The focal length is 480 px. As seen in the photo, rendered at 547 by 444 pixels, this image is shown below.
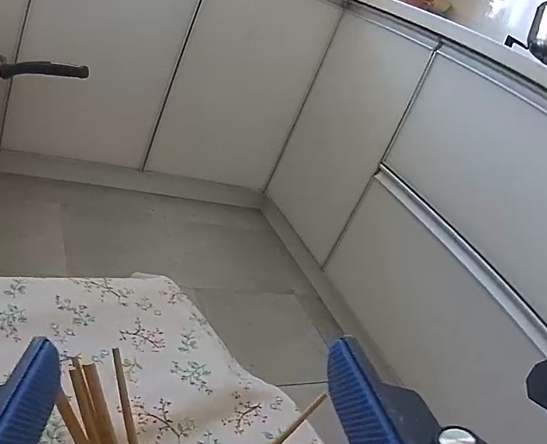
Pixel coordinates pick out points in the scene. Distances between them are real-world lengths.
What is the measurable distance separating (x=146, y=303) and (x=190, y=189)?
0.863 meters

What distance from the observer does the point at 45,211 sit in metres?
1.114

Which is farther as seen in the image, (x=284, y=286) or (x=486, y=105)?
(x=284, y=286)

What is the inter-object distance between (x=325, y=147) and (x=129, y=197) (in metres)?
0.571

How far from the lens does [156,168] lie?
4.396 feet

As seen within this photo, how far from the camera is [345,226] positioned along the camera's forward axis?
1.207 m

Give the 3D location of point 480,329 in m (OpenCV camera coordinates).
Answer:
(0.397, 0.199, 0.839)

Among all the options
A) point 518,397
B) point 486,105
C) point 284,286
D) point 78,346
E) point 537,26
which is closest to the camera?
point 78,346

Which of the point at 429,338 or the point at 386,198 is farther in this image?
the point at 386,198

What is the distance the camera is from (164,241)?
4.050ft

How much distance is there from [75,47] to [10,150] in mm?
328

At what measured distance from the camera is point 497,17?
1433 millimetres

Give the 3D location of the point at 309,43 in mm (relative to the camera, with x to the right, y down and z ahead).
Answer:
(111, -499, 1290)

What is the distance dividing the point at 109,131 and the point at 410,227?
0.796 m

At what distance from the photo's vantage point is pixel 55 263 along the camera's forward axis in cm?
98.1

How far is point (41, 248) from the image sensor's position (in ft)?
3.279

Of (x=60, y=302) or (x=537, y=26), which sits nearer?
(x=60, y=302)

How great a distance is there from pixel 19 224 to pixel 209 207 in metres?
0.610

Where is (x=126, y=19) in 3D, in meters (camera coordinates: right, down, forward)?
(-0.339, -0.491, 1.049)

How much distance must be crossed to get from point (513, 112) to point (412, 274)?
0.398 metres

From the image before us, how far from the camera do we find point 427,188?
0.993 m

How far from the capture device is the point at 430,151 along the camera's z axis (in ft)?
3.257

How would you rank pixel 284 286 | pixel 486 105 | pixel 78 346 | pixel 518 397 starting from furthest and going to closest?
pixel 284 286
pixel 486 105
pixel 518 397
pixel 78 346
